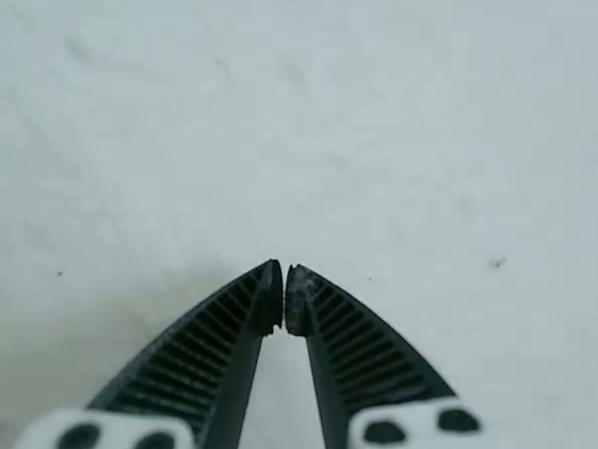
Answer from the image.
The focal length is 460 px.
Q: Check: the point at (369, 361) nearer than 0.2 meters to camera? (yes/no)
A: Yes
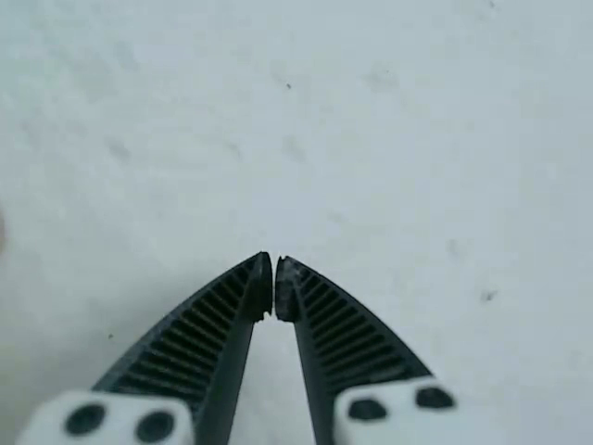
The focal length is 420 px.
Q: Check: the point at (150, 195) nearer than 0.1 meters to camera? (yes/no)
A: No
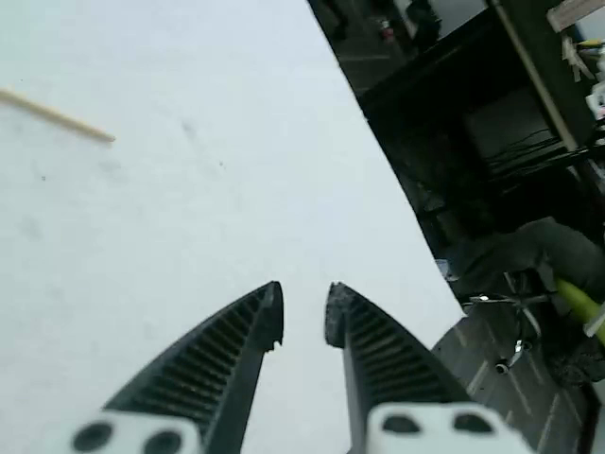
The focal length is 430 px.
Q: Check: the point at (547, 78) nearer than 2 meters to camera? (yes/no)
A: Yes
